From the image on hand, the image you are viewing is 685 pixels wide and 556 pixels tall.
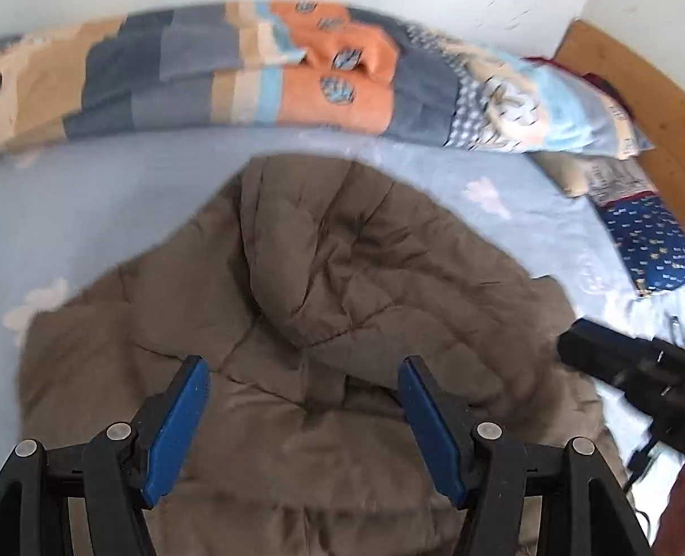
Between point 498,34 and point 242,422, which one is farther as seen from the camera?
point 498,34

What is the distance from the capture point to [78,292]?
249 mm

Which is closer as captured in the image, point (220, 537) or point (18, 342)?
point (220, 537)

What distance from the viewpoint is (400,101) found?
47.8 centimetres

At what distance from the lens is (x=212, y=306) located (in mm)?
180

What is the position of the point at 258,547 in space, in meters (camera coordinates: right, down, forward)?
(-0.035, 0.129, 0.124)

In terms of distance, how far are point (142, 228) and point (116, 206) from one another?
0.052 m

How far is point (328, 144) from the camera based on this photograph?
0.474 m

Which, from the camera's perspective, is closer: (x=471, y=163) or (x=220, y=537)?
(x=220, y=537)

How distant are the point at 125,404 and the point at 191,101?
15.24 inches

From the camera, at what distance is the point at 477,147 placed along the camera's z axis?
0.573 meters

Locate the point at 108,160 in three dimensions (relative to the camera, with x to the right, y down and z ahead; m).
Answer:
(-0.298, -0.153, 0.353)

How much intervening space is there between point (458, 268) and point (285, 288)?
0.385 feet

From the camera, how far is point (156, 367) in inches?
6.30

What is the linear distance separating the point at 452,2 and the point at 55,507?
1.152 m

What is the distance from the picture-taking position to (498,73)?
0.512 metres

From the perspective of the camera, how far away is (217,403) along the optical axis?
15.5 cm
